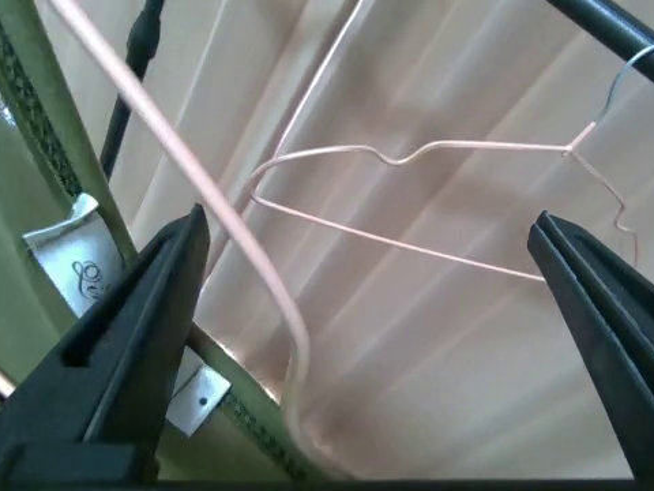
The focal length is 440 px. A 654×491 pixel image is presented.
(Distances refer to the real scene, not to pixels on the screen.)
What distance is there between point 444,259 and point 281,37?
1.517 feet

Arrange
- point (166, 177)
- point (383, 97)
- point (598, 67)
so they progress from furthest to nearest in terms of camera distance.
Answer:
point (166, 177) → point (383, 97) → point (598, 67)

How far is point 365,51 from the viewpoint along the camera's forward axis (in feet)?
2.19

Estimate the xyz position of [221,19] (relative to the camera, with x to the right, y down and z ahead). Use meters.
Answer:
(-0.184, -0.397, 0.778)

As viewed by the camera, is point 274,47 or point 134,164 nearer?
point 274,47

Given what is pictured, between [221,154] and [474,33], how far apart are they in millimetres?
536

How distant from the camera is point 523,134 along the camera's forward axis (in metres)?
0.58

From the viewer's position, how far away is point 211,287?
1079mm

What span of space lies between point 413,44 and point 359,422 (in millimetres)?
753

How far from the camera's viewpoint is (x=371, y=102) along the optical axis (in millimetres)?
694

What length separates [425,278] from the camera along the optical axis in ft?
2.42

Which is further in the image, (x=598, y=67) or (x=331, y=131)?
(x=331, y=131)

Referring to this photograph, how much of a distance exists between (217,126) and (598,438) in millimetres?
863

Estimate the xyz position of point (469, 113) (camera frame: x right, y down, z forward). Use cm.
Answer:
(20.4, -18.7, 61.8)

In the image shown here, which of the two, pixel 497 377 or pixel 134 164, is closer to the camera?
pixel 497 377

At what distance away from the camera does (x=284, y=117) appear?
2.575 feet

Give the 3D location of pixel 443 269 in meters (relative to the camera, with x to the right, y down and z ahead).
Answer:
(0.192, 0.039, 0.715)

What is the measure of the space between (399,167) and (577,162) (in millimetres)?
254

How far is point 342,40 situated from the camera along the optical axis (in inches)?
26.77

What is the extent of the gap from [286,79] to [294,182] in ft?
0.59

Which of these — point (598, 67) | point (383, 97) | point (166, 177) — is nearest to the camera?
point (598, 67)

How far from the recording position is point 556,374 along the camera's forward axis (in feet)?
2.18

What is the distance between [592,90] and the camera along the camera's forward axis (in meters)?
0.52
